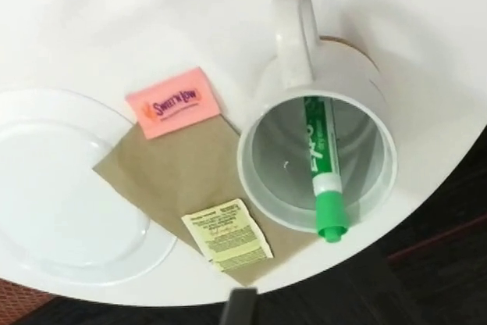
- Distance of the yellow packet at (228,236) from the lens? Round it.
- Roughly 0.48 m from the viewpoint.
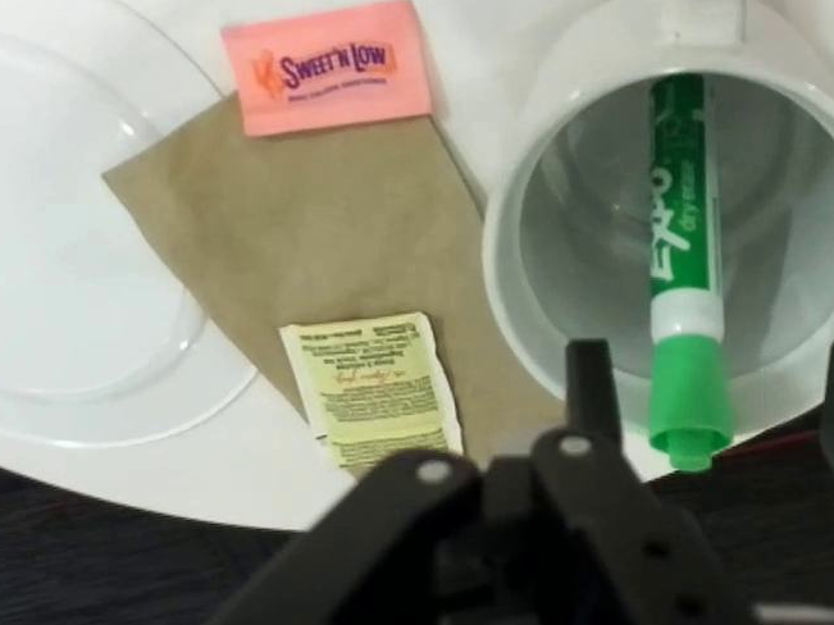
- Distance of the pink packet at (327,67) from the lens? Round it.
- Roughly 0.29 m from the viewpoint.
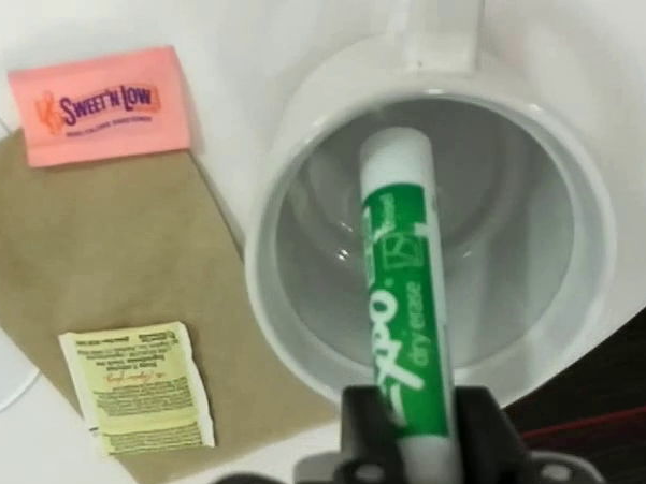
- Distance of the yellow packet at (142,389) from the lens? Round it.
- Roughly 0.34 m from the viewpoint.
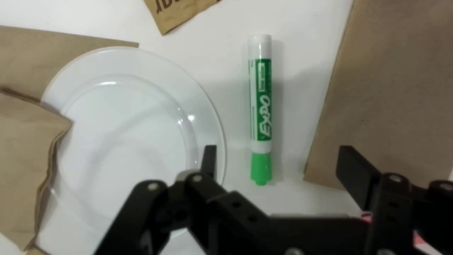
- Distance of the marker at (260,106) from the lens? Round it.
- Roughly 0.20 m from the viewpoint.
